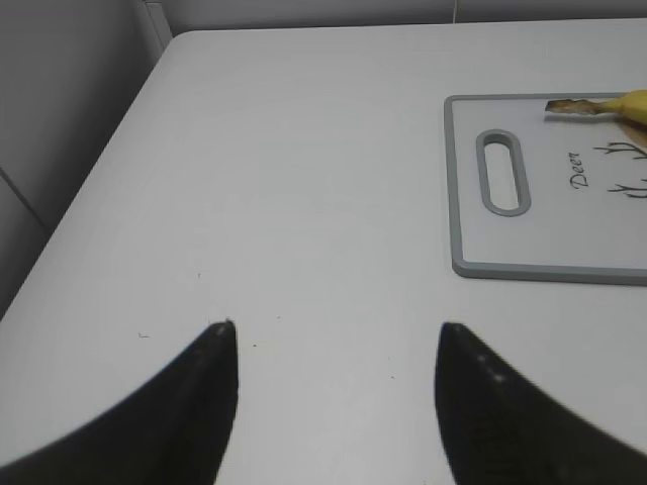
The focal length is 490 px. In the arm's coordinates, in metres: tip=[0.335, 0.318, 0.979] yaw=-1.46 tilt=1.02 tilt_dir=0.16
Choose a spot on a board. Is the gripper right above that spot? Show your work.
Board: at (546, 267)
Going straight down, the gripper lands: below the image
Offset right in the image ~ 0.151 m
Offset up in the image ~ 0.165 m
Image right, in the arm's axes = (cos(yaw), sin(yaw)) = (cos(-1.46), sin(-1.46)) = (0.111, -0.994)
Image up, in the arm's axes = (-sin(yaw), cos(yaw)) = (0.994, 0.111)
Move = offset right * image right + offset up * image up = 0.151 * (0.111, -0.994) + 0.165 * (0.994, 0.111) = (0.181, -0.132) m
Goal = tip + move = (0.335, 0.318) + (0.181, -0.132) = (0.516, 0.186) m
Length of the move = sqrt(0.181**2 + (-0.132)**2) = 0.224 m
Lined up (within 0.02 m)? 0.224 >= 0.02, so no
